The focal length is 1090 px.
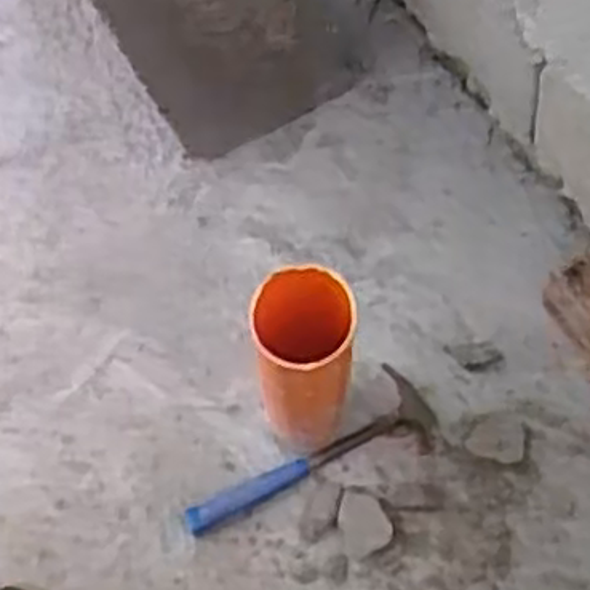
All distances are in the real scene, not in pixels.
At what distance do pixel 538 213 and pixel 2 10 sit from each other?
0.730m

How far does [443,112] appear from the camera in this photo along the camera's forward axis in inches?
49.80

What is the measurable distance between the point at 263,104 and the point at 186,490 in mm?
424

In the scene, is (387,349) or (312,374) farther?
(387,349)

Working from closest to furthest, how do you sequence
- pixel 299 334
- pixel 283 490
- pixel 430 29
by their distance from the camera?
1. pixel 299 334
2. pixel 283 490
3. pixel 430 29

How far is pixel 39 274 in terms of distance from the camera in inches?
49.45

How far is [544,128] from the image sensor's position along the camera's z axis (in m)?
1.095

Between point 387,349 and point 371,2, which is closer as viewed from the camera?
point 387,349

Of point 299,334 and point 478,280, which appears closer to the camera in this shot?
point 299,334

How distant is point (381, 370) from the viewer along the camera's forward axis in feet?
3.855

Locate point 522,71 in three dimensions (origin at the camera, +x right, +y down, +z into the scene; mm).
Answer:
(232, -228, 1087)

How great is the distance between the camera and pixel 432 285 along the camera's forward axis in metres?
1.212

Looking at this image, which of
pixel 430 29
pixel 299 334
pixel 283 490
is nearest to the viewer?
pixel 299 334

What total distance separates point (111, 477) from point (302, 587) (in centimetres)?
22.6

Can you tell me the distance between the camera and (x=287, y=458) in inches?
44.81

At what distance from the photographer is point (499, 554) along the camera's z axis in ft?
3.652

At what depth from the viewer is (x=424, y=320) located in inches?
47.01

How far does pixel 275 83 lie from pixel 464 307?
12.68 inches

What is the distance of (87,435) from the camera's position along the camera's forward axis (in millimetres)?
1176

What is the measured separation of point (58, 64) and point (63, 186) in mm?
164

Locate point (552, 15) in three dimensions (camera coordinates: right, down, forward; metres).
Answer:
(0.227, -0.246, 0.933)

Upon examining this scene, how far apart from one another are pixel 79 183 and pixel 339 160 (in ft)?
1.018

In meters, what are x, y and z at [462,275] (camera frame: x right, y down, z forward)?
(0.187, -0.022, 1.210)
